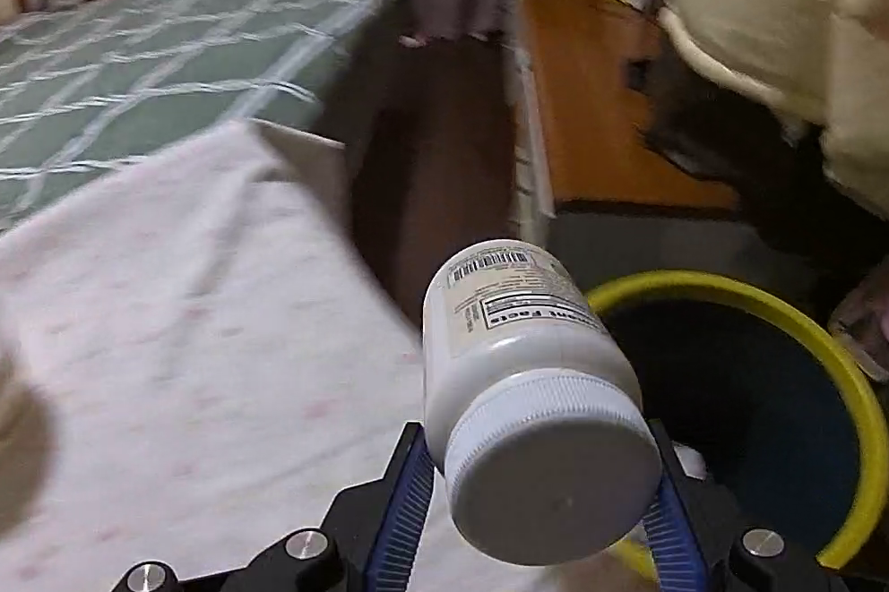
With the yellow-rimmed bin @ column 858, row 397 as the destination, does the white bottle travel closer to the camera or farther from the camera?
Farther
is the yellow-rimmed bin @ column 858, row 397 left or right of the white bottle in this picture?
Right
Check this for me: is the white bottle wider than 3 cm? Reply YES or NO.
YES
